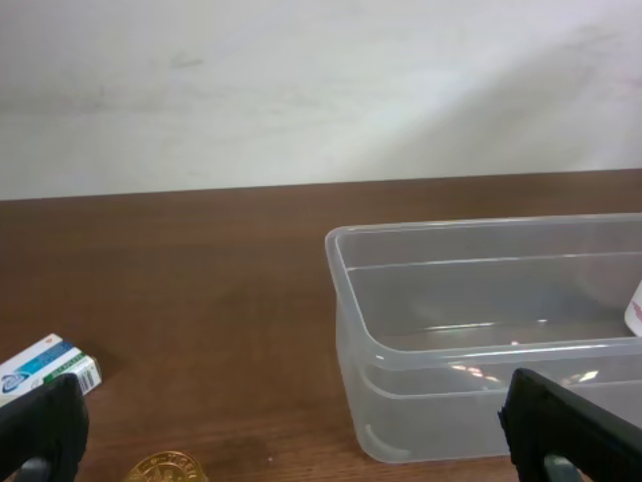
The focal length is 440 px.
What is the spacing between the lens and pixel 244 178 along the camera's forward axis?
24.08 inches

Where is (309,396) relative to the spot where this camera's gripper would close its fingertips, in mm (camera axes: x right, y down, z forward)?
(-3, 76, 210)

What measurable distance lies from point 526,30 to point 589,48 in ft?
0.338

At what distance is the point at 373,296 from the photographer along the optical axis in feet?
1.100

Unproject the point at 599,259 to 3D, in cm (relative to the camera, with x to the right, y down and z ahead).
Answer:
(22.0, 1.4, 35.1)

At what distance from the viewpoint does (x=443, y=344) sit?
353mm

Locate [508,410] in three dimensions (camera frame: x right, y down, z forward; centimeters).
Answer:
(4.1, 3.7, 9.7)

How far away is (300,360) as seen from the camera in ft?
1.096

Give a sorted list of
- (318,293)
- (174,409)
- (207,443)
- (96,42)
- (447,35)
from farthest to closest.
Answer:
(447,35) > (96,42) > (318,293) > (174,409) > (207,443)

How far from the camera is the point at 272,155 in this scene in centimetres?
60.3

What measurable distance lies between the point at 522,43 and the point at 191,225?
49.8cm

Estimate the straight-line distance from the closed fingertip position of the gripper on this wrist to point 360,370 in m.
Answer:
0.136

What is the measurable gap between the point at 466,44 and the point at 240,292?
0.443m

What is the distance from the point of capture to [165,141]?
1.857 feet

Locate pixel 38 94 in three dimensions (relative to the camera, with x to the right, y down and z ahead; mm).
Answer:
(-346, -179, 511)

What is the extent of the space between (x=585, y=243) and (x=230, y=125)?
0.426 metres

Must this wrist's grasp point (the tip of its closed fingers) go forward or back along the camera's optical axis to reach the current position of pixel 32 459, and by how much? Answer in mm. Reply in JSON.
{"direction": "back", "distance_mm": 20}

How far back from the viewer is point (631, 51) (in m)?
0.627

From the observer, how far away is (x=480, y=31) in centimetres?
57.6

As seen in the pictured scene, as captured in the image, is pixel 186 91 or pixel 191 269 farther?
pixel 186 91

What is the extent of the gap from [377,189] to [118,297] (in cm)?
37.4

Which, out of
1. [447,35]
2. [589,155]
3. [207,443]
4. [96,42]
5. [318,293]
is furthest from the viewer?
[589,155]

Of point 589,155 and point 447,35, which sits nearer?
point 447,35

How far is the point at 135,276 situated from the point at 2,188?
0.969 ft

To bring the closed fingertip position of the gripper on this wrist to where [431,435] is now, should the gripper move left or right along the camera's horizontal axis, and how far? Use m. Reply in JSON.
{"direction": "right", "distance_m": 0.067}

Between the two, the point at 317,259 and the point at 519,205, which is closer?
the point at 317,259

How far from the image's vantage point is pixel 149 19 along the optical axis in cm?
49.8
